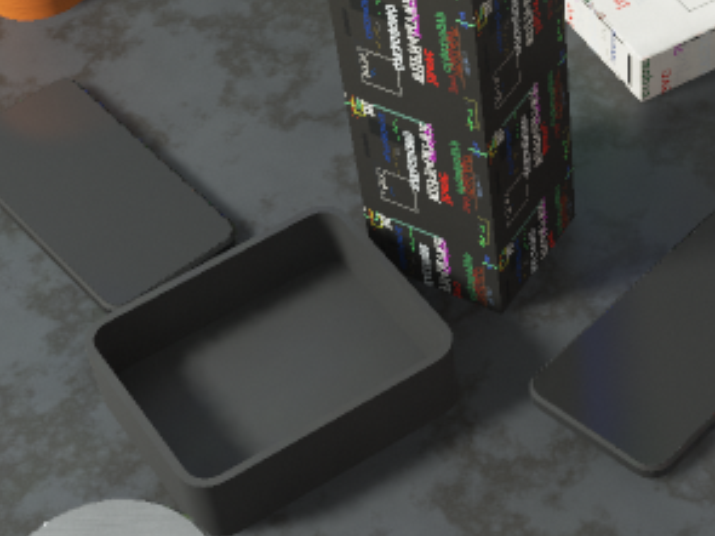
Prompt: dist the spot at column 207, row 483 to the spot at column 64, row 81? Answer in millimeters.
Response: 277 millimetres

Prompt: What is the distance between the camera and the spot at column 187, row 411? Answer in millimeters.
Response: 842 millimetres

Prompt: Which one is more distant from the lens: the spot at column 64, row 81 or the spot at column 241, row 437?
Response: the spot at column 64, row 81

